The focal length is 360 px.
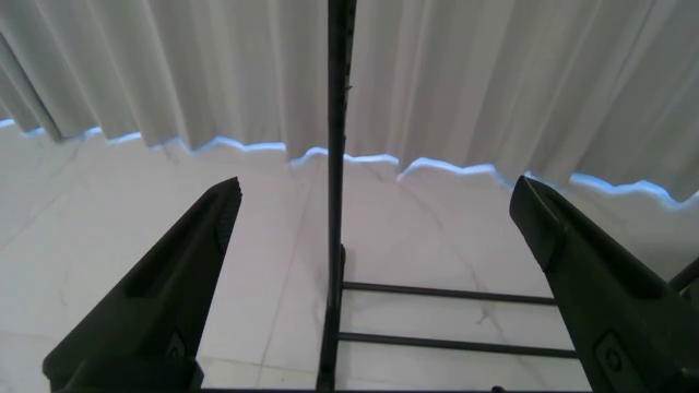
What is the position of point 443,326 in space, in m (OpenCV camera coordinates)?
(0.238, 0.325, 0.883)

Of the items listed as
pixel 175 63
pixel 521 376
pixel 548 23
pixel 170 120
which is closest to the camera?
pixel 521 376

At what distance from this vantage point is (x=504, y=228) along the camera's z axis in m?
1.15

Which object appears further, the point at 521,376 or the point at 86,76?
the point at 86,76

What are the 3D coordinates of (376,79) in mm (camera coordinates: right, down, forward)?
(90, -393, 1172)

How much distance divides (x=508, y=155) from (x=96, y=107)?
1.53 meters

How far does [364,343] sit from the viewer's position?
2.759 feet

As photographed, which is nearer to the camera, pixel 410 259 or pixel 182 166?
pixel 410 259

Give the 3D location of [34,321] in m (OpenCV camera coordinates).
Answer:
(-0.749, 0.295, 0.827)

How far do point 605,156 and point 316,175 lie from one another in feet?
3.43

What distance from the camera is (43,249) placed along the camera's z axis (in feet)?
3.22

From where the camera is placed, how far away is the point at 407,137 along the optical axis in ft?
4.05

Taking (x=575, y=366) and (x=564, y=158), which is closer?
(x=575, y=366)

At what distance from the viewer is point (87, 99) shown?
1268 millimetres

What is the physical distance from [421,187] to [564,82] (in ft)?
1.79

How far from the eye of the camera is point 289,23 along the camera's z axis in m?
1.06

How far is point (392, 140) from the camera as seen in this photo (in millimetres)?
1302

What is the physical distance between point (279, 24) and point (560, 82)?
2.816 ft

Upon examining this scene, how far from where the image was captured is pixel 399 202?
1223mm

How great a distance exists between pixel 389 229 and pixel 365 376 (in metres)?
0.46

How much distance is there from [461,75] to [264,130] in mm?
730

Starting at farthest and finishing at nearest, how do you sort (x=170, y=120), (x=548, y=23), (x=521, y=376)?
(x=170, y=120) → (x=548, y=23) → (x=521, y=376)

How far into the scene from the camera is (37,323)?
2.702 ft
